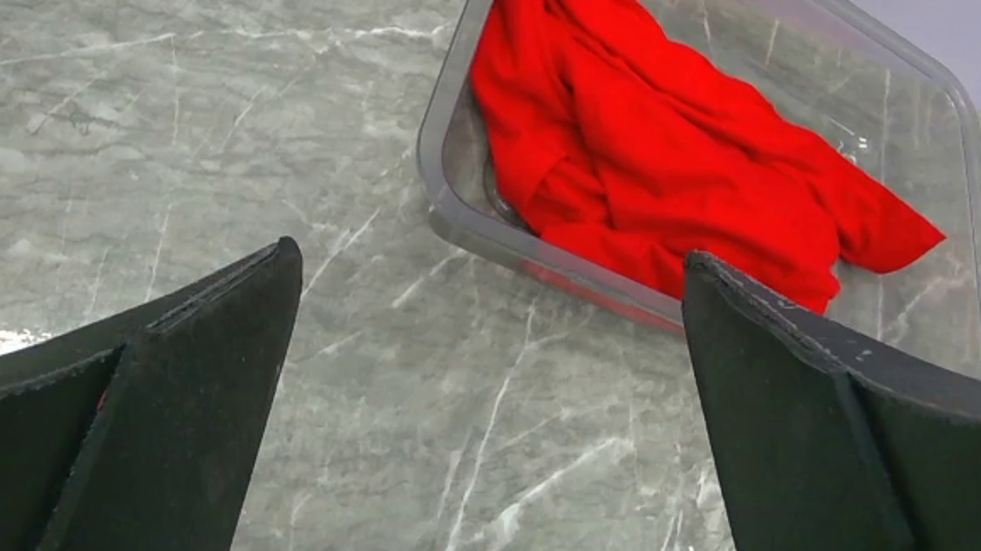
- Tell me which way, left or right, the TCP should go for the red cloth @ 637,155.
= right
